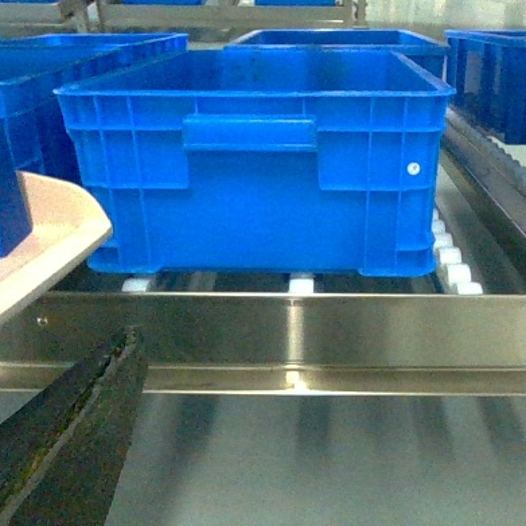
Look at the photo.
I want to know the distance between the gripper fingertips and the blue crate at [260, 160]. (in inches)
13.8in
The gripper needs to line up with the white rollers at [452, 261]; what side-to-side move does that take? (in inches)
4.4in to the right
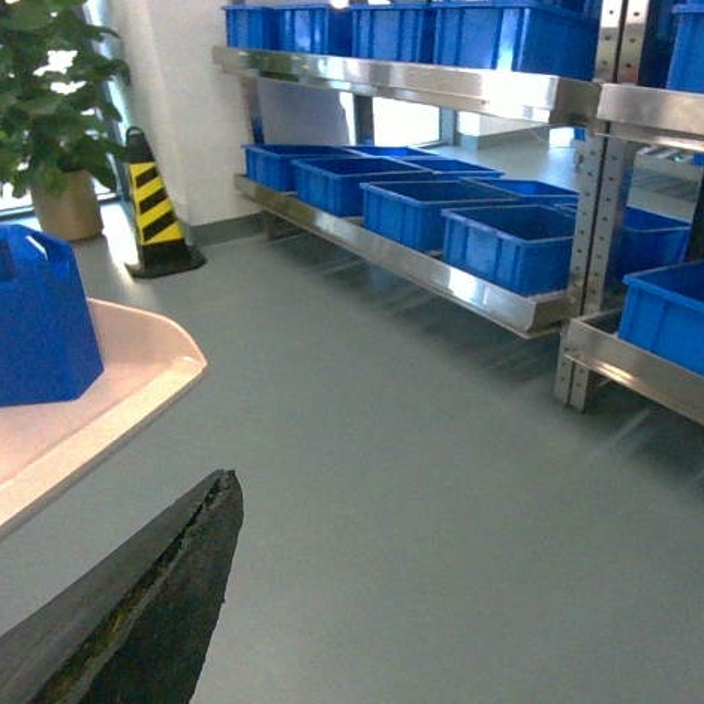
I want to know the distance between the gripper fingertips and the tray at [30, 420]. (in inches)
10.9in
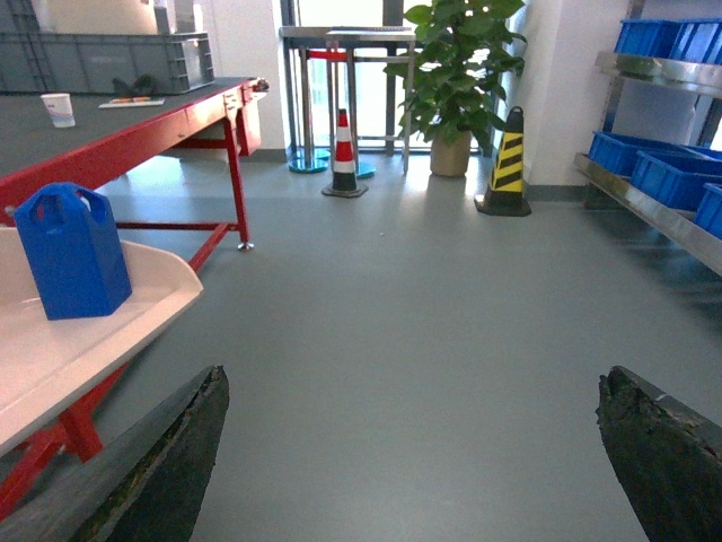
I want to know the distance between the gripper fingertips and the tray at [67, 340]. (in inches)
10.6in
